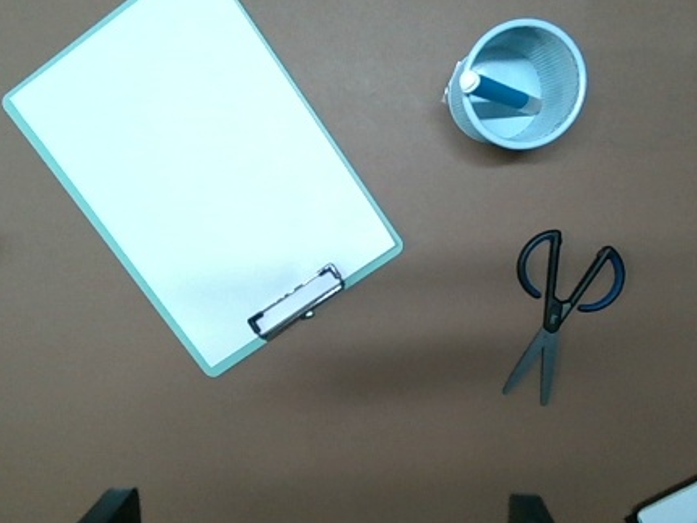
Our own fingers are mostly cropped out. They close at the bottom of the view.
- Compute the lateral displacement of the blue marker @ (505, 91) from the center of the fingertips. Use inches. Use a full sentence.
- The sideways correction needed to align the end effector with the blue marker @ (505, 91) is 4.5 in to the right.
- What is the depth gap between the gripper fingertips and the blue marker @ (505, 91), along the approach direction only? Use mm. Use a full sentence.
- The approach depth from the fingertips to the blue marker @ (505, 91) is about 327 mm.
